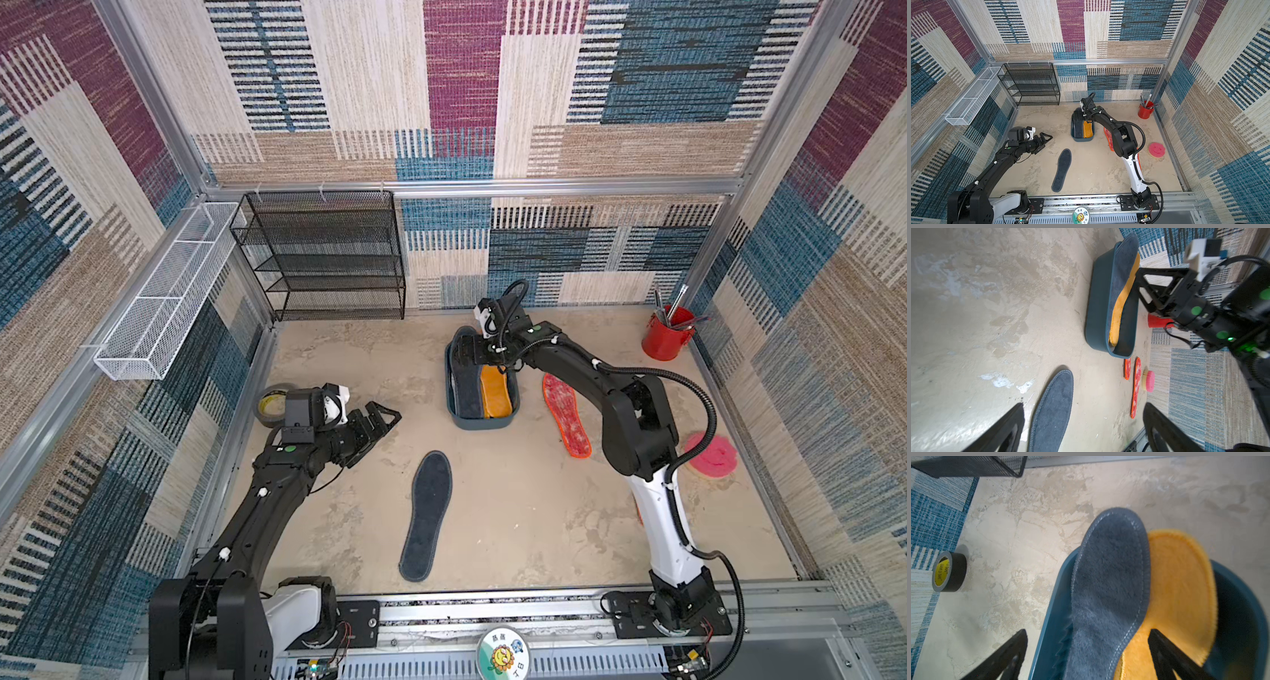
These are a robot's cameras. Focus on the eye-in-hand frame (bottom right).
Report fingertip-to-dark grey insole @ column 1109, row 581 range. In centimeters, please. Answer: ~5.1 centimeters.
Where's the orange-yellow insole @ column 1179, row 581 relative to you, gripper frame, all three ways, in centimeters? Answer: Right 7.1 centimeters, then up 3.3 centimeters, then forward 2.3 centimeters.
